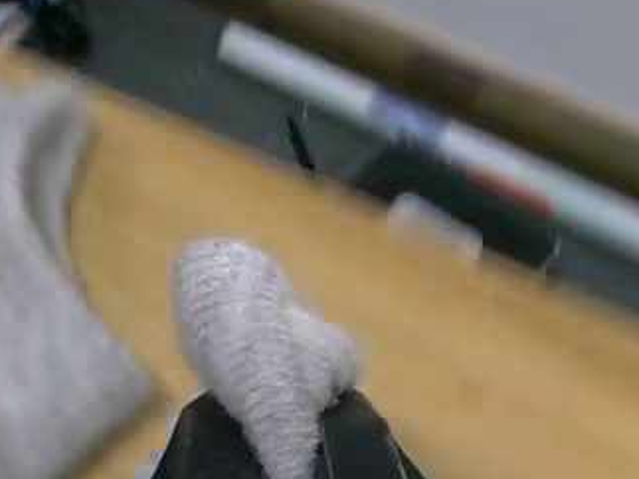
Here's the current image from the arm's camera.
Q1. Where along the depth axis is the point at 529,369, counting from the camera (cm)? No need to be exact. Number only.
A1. 14

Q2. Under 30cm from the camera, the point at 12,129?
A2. Yes.

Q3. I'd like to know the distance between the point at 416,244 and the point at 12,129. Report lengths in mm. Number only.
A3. 83

